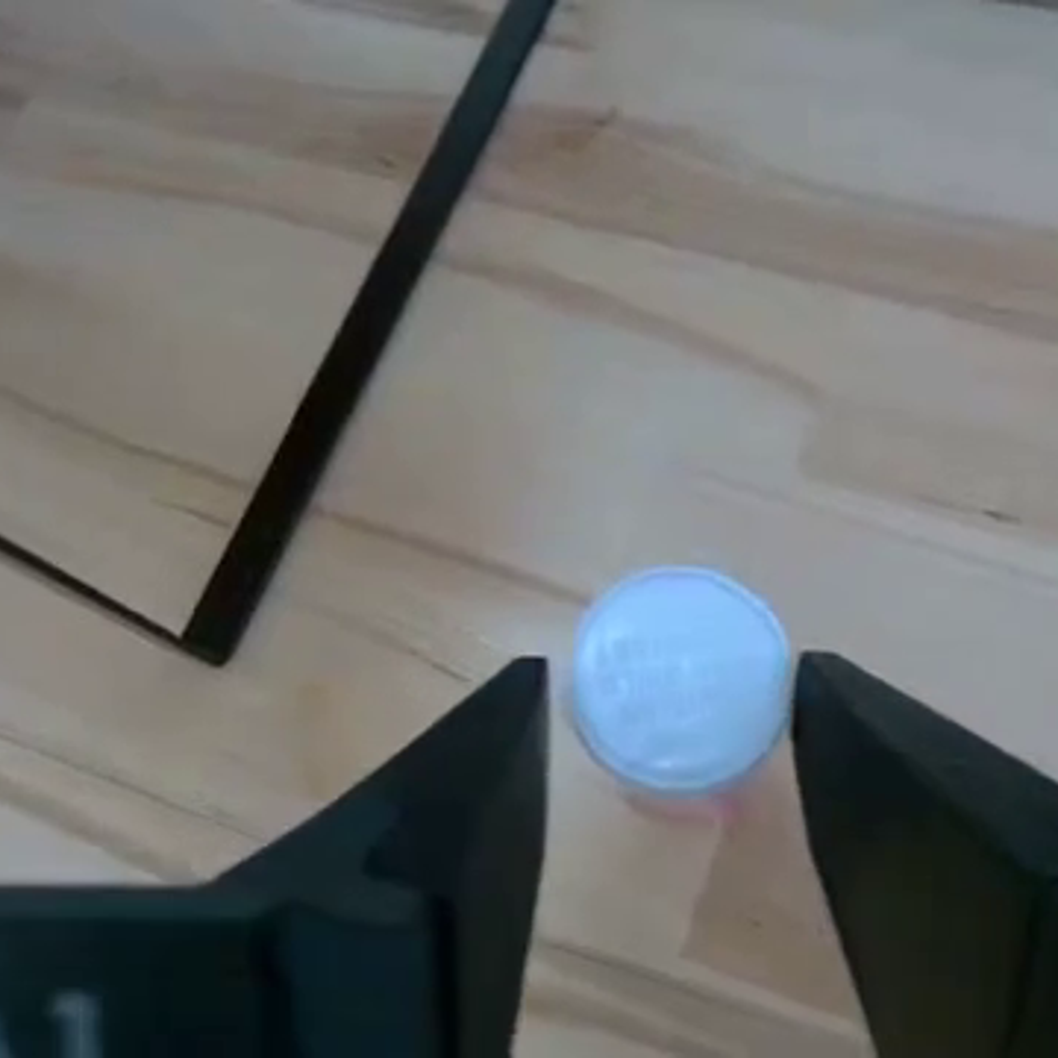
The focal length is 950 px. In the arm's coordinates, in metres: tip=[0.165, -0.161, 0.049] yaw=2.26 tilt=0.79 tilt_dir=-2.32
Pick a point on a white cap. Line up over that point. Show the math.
White cap: at (680, 659)
Where the gripper would land: (678, 693)
Gap right in the image: about 0.001 m
Gap up in the image: about 0.002 m
Image right, in the arm's axes = (cos(yaw), sin(yaw)) = (cos(2.26), sin(2.26)) = (-0.636, 0.772)
Image up, in the arm's axes = (-sin(yaw), cos(yaw)) = (-0.772, -0.636)
Move = gap right * image right + gap up * image up = 0.001 * (-0.636, 0.772) + 0.002 * (-0.772, -0.636) = (-0.002, -0.001) m
New position = tip + move = (0.165, -0.161) + (-0.002, -0.001) = (0.163, -0.162) m
Length of the move = sqrt((-0.002)^2 + (-0.001)^2) = 0.002 m
Lined up already (within 0.02 m)? 0.002 < 0.02, so yes
